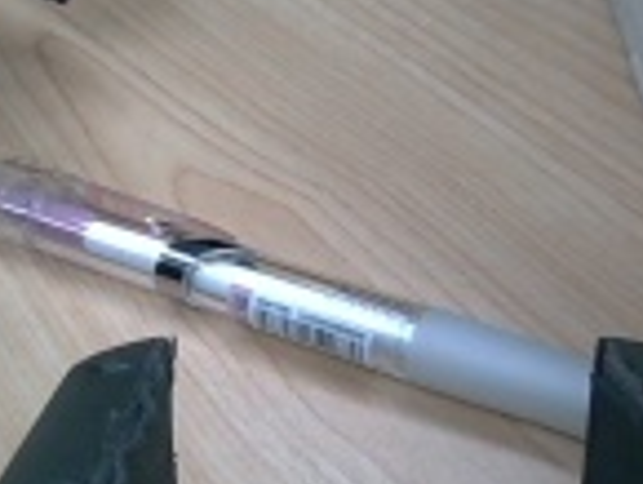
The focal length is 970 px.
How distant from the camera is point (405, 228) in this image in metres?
0.17

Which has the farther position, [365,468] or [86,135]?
[86,135]

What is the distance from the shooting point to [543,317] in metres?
0.15

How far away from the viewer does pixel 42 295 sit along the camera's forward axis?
16.4 cm

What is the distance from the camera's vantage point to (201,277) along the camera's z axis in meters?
0.15

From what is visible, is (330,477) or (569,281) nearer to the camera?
(330,477)

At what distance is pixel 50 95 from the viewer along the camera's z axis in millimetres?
202

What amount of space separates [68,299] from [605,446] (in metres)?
0.10

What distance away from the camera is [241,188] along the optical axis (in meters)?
0.18

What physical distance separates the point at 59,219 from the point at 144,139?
1.23 inches

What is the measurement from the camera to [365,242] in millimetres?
167

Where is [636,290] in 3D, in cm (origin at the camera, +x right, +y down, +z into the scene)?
(5.0, 0.8, 15.5)

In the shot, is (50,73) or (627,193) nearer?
(627,193)

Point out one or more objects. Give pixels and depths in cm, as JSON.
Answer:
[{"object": "pen", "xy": [299, 295], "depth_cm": 14.9}]

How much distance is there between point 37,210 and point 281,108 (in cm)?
5.3

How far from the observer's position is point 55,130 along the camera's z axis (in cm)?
19.5

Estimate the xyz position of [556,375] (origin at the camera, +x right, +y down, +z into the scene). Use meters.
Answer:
(0.033, 0.019, 0.135)
